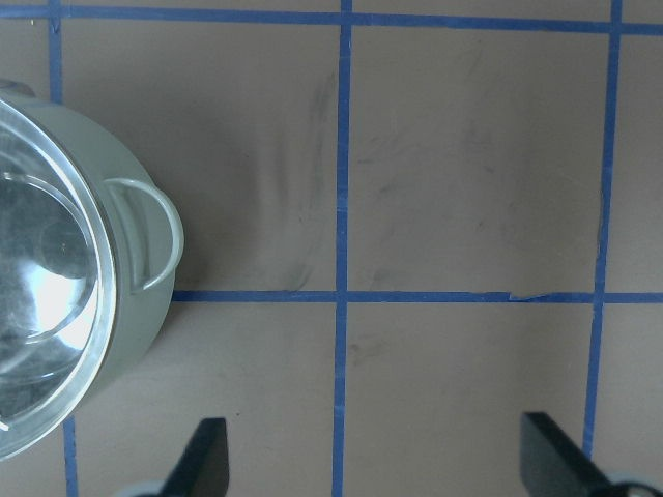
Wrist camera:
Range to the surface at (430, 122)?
Estimated at 415 mm.
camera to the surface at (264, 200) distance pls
I'd estimate 415 mm.
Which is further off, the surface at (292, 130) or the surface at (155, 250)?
The surface at (292, 130), I'd say.
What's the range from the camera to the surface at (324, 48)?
Around 404 mm.
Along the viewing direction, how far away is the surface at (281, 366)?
431 mm, roughly.
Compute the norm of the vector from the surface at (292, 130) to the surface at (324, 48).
Estimated: 74 mm.
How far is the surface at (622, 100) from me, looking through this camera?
I'd estimate 420 mm.
